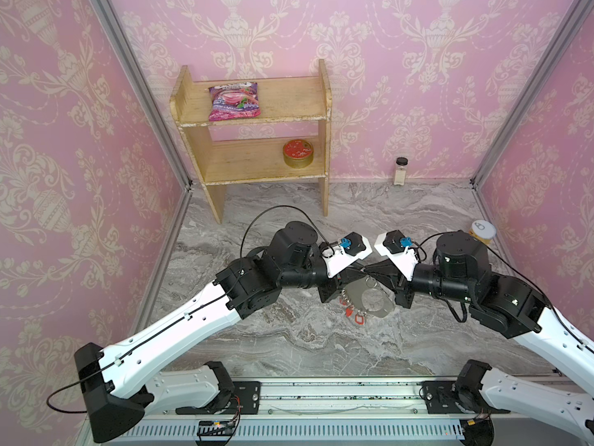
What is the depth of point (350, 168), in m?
1.233
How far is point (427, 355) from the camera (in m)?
0.814
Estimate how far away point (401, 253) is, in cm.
52.0
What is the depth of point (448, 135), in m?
1.106
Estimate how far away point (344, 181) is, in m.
1.256
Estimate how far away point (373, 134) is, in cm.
109.9
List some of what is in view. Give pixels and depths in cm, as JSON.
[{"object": "red gold round tin", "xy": [297, 154], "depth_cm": 96.5}, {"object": "spice jar black lid", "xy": [401, 162], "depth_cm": 117.3}, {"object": "wooden two-tier shelf", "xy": [219, 164], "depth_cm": 99.0}, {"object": "aluminium base rail", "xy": [261, 396], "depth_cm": 76.5}]
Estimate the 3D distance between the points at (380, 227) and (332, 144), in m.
0.356
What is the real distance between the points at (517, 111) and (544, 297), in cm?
77.2
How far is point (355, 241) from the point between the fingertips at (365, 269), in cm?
14.0
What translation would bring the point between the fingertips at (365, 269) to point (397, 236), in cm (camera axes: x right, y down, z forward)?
3.8, -7.8, -11.0
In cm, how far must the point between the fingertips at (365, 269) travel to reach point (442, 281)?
16.0
